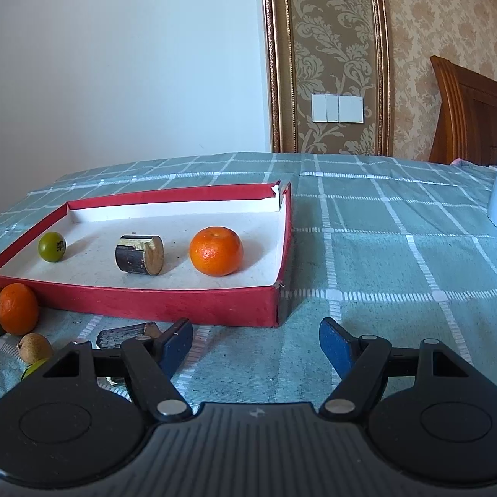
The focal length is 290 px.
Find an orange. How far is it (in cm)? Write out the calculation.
Pixel: (215, 249)
Opposite edges: (189, 251), (243, 251)
Apparent size = 243 - 189 = 54 px
Physical size: about 4.4 cm
Distance from the camera = focal length * physical size / apparent size = 290 * 4.4 / 54 = 23.6 cm
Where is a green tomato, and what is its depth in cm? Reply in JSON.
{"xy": [52, 246], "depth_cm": 25.4}
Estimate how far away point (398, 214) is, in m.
0.323
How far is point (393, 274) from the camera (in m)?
0.224
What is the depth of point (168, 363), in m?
0.096
